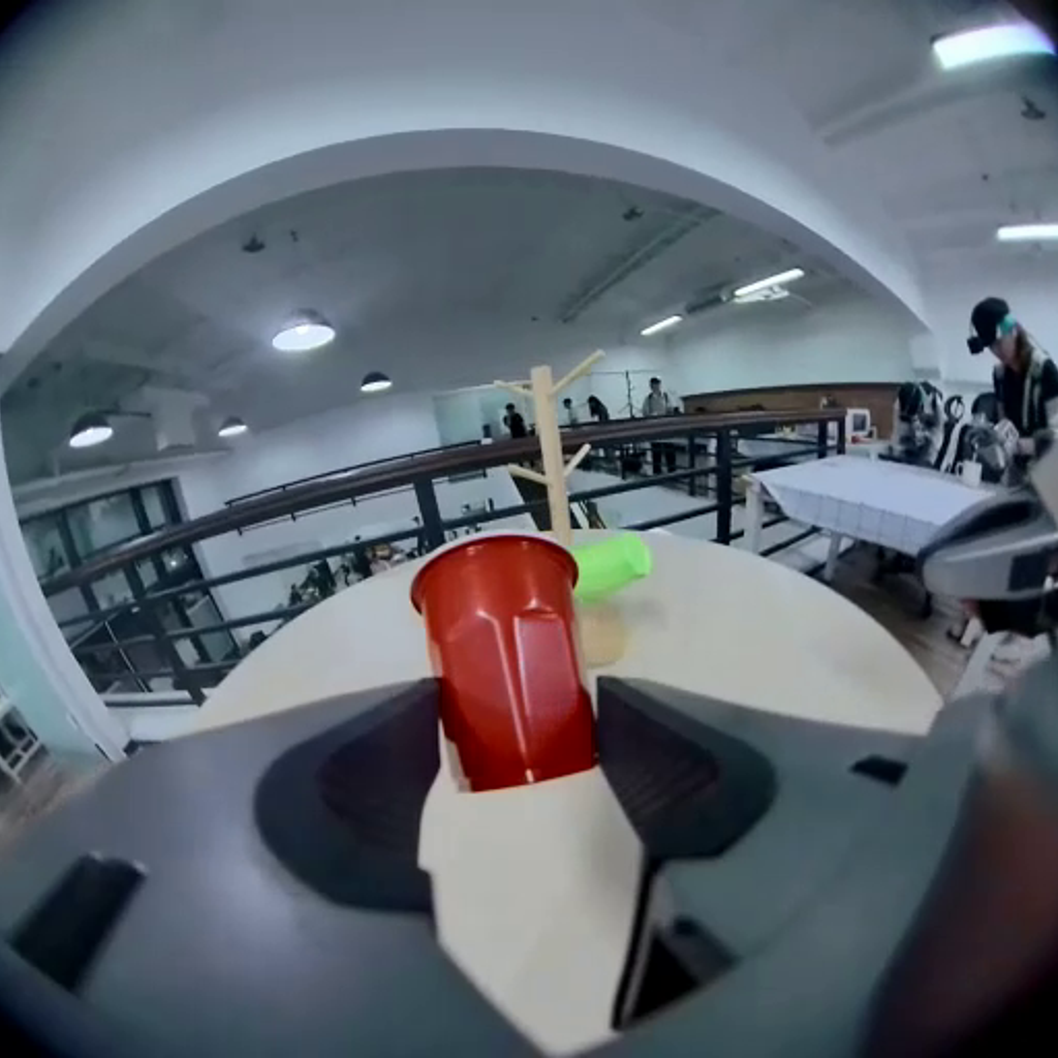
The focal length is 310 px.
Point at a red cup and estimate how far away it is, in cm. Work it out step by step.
Location: (507, 656)
Opposite edges: (434, 671), (577, 650)
Size in the image = √((577 − 434)² + (671 − 650)²) = 145 px
True size ≈ 4.7 cm
Depth = focal length × true size / size in the image = 310 × 4.7 / 145 = 10.0 cm
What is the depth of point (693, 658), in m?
0.327
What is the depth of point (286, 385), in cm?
460.7
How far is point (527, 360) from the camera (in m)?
5.835
